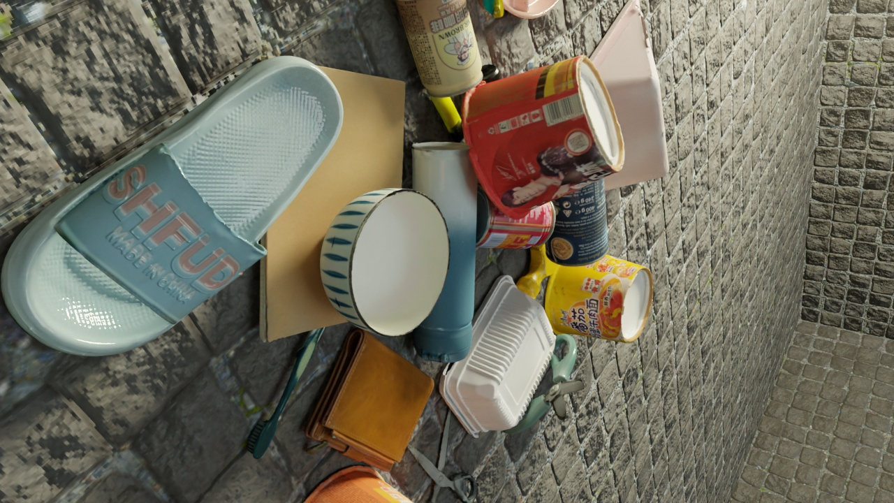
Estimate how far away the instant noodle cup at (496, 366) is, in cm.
77.0
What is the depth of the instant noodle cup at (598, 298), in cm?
90.5
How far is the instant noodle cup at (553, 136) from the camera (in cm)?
59.3
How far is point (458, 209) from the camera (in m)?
0.595
